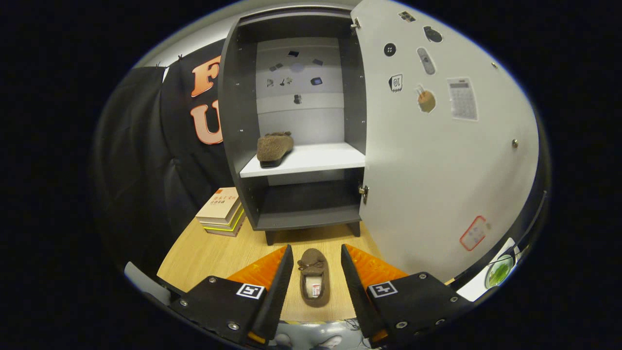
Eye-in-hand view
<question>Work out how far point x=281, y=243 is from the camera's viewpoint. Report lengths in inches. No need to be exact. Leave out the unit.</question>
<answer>13</answer>
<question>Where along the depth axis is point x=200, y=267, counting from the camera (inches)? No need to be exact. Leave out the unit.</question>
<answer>9</answer>
